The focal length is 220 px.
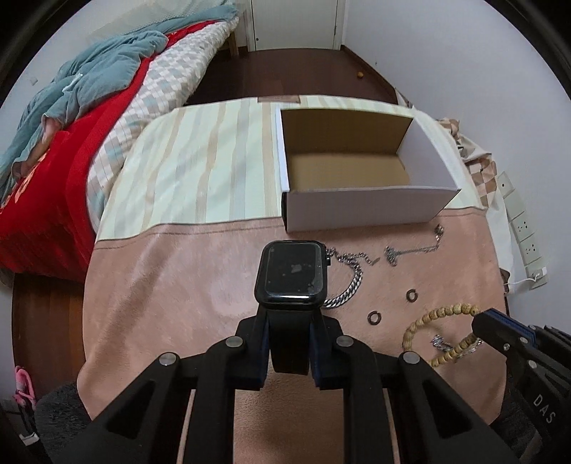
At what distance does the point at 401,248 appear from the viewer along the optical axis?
0.723 feet

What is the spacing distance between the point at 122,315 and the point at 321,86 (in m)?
1.546

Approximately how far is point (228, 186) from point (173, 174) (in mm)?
90

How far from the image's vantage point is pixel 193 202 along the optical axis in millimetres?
241

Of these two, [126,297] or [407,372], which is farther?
[126,297]

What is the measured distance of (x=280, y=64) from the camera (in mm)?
1352

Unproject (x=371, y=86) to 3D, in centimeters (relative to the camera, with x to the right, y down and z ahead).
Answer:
(61.0, -112.9, 120.8)

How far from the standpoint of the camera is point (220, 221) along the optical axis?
23.3cm

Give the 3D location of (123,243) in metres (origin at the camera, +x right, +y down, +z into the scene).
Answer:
(-0.206, 0.001, 0.220)

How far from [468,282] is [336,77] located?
1639 mm

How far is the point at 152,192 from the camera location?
0.249m

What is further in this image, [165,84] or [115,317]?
[165,84]

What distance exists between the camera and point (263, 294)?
0.097 metres

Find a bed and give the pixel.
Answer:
(71, 150)

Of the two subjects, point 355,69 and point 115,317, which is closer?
point 115,317

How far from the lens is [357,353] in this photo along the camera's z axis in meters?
0.070

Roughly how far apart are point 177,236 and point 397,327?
25.2cm

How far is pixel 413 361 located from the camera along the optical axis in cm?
6.2
